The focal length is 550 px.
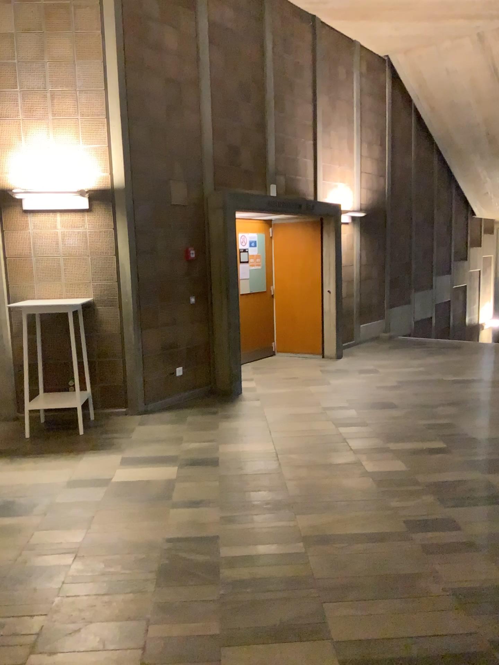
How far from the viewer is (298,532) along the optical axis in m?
3.08

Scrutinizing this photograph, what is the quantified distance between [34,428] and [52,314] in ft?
3.35

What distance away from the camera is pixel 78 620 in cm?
237

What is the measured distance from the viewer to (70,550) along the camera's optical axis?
9.61ft

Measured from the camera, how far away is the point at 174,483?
12.4ft

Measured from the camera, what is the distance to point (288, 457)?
423 cm

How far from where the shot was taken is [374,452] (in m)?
4.27

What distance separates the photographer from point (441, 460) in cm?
405

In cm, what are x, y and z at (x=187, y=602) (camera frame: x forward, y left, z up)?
(249, 28, -125)

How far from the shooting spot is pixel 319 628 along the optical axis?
2297 mm

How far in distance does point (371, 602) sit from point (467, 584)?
0.49 m

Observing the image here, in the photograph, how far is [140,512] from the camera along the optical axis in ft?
11.0

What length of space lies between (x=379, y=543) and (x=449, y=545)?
360 millimetres

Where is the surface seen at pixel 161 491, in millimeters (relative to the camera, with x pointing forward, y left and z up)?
(3654, 577, -1097)

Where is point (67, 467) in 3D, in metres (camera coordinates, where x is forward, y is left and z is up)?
(4.07, 1.33, -1.05)

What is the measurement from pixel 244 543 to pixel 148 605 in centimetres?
67
